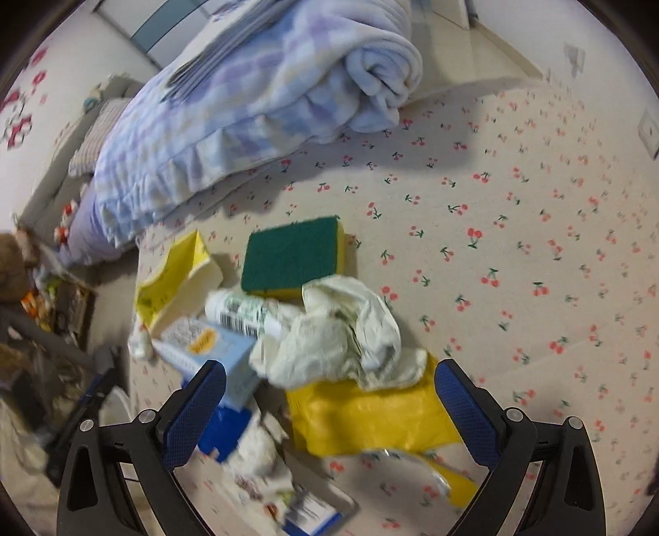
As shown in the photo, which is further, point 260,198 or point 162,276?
point 260,198

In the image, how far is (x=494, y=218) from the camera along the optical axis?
0.174 metres

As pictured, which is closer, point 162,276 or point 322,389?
point 322,389

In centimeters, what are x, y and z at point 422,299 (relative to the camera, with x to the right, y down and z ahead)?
(6.7, 0.7, 18.1)

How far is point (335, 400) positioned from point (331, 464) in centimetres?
6.1

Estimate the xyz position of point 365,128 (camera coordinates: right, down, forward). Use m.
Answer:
(0.034, -0.165, 0.221)

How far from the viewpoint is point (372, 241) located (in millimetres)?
209

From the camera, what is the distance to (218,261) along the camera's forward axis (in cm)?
27.2

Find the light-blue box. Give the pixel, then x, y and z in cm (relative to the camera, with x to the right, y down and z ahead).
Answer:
(222, 350), at (-8.1, 4.5, 17.3)

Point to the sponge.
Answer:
[295, 256]

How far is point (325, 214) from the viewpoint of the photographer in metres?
0.235

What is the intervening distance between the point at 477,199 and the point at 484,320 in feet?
0.342

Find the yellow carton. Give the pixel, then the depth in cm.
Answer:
(173, 280), 23.6 cm

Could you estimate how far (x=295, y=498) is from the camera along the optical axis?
0.444 feet

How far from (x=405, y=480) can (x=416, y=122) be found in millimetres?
341

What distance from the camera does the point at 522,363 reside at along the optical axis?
0.453ft

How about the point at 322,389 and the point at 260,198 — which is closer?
the point at 322,389

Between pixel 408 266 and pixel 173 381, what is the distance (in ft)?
0.945

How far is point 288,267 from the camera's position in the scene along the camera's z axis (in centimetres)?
19.7

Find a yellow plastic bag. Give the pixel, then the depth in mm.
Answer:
(371, 416), 153 mm

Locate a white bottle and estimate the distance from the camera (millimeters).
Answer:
(243, 313), 194 millimeters

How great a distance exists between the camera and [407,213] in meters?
0.204

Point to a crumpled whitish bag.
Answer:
[337,333]
